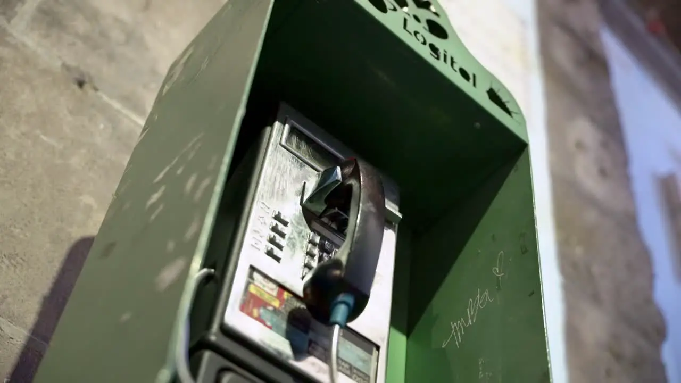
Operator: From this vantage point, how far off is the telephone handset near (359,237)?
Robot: 1.29 m
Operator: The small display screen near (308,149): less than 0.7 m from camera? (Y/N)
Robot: N
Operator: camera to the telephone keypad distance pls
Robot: 1.38 m
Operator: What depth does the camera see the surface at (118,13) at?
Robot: 1.85 m
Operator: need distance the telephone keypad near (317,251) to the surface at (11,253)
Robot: 0.42 m
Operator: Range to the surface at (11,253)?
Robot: 1.47 m
